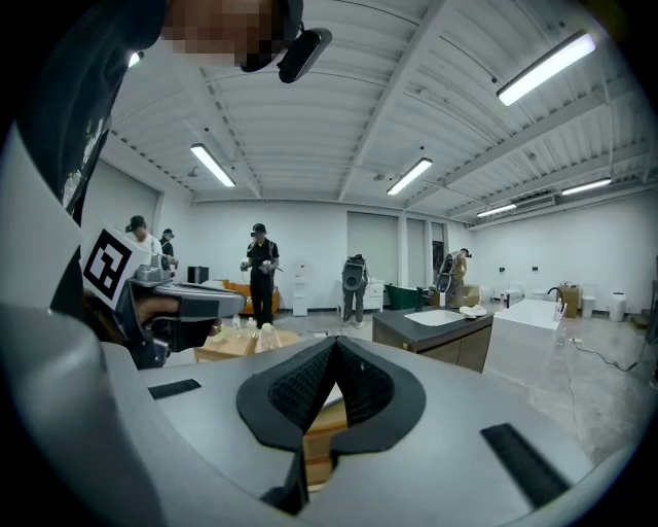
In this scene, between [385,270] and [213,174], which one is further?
[385,270]

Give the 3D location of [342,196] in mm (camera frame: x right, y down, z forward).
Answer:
(123, -1468, 3268)

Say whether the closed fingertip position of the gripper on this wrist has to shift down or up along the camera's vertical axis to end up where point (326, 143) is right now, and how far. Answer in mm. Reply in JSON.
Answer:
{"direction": "up", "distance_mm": 1769}

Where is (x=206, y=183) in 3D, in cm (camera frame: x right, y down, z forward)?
(-292.9, -176.5, 264.3)

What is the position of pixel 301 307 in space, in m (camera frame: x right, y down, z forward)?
(-0.748, 0.939, 3.164)

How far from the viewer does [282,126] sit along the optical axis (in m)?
1.542

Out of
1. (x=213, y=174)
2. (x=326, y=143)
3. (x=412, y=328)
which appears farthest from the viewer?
(x=213, y=174)

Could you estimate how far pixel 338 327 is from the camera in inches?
102.17

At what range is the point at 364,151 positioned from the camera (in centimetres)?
185.6

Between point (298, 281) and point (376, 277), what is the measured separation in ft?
6.488

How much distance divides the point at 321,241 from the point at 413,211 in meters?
2.707

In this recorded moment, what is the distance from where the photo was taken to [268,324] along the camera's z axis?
1094mm

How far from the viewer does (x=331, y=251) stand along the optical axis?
3.621m

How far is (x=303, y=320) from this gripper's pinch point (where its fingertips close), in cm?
305.5

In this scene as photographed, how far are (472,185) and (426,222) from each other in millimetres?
1797

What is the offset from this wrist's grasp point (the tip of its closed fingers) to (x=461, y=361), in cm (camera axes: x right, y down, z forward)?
(76.9, 55.7, 60.2)

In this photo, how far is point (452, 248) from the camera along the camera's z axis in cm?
421.3

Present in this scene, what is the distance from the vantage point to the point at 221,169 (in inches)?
70.43

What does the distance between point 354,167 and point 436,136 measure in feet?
4.228

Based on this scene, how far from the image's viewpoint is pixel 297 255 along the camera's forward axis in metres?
3.470

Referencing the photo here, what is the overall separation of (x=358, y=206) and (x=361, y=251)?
1.164 m

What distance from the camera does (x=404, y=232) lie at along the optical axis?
13.216ft

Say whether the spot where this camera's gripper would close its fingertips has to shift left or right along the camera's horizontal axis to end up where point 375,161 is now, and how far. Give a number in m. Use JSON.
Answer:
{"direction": "right", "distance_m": 0.648}

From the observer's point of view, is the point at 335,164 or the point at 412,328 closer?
the point at 412,328

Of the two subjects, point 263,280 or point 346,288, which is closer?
point 263,280

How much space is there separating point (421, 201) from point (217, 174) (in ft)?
13.467

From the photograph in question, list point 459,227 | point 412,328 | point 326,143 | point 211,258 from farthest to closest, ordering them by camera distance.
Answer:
1. point 459,227
2. point 211,258
3. point 326,143
4. point 412,328
